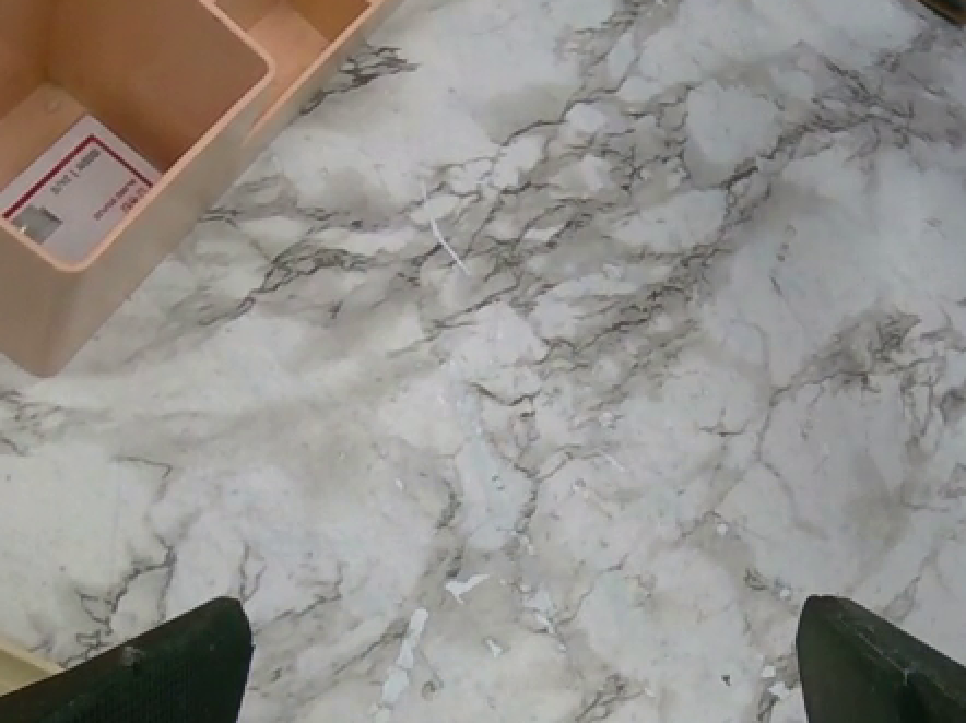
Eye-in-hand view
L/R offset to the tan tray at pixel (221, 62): 8.5 centimetres left.
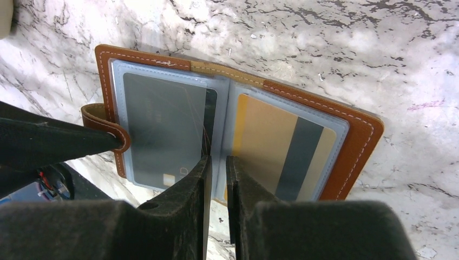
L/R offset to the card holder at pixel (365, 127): 6.4 centimetres right.
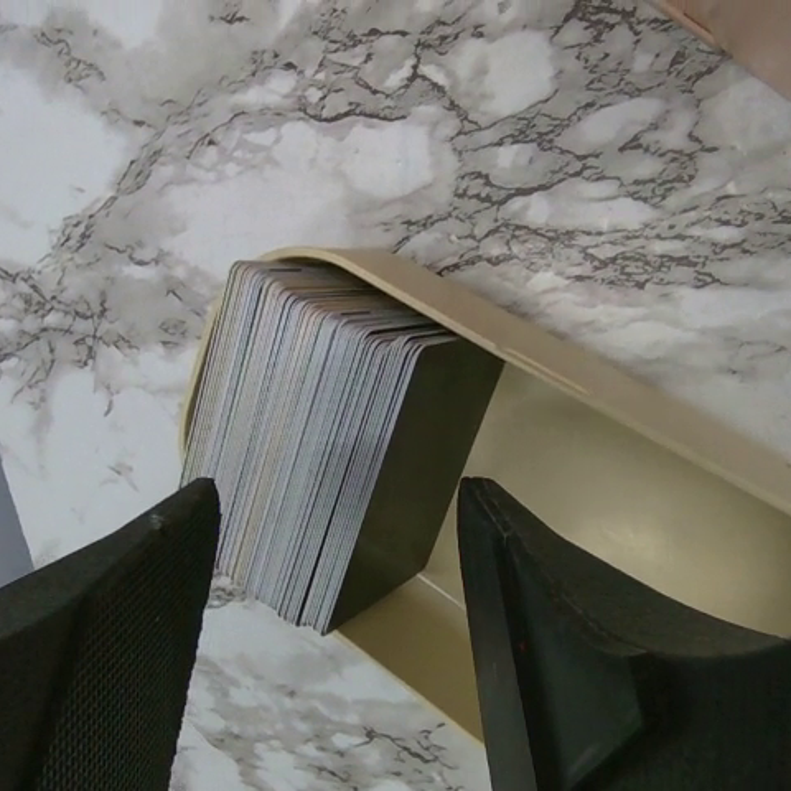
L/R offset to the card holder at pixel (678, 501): 9.1 centimetres right.
